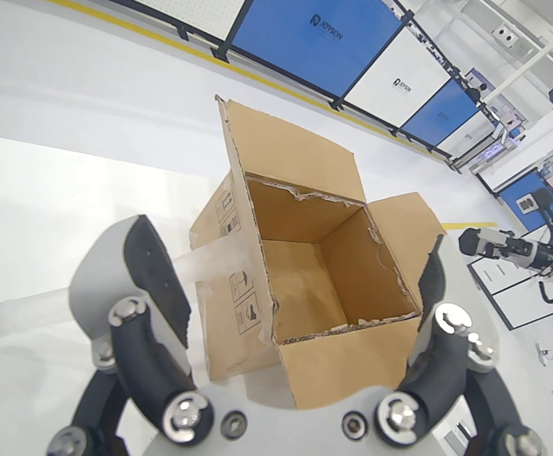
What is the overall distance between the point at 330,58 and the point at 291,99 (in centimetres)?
53.0

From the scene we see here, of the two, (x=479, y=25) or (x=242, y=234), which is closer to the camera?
(x=242, y=234)

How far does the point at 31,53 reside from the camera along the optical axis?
4.301 ft

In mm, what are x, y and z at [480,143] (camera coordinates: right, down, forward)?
(3281, -1357, 4346)

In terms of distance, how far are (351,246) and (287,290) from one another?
155 mm

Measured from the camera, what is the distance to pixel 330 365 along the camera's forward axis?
306 mm

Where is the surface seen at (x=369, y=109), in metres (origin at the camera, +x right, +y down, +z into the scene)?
(1.073, -1.374, 3.234)

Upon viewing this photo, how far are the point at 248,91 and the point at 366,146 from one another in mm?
1403

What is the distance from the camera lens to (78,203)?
42.5 cm

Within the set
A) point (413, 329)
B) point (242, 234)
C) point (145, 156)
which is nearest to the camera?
point (242, 234)

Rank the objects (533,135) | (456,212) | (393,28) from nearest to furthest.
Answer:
(393,28) < (456,212) < (533,135)

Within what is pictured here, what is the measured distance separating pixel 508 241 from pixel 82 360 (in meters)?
0.669

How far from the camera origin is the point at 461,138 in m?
4.191

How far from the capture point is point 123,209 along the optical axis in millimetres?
460

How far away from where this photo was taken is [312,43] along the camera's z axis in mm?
2383

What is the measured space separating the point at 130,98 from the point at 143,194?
1.307 m

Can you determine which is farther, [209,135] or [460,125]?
[460,125]

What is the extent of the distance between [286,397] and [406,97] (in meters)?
3.644

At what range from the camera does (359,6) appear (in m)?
2.209

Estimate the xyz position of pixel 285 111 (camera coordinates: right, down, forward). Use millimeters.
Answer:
(77, -969, 2369)

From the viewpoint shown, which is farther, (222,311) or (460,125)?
(460,125)

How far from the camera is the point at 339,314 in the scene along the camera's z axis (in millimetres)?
578

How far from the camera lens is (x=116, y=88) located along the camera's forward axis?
148.8 centimetres
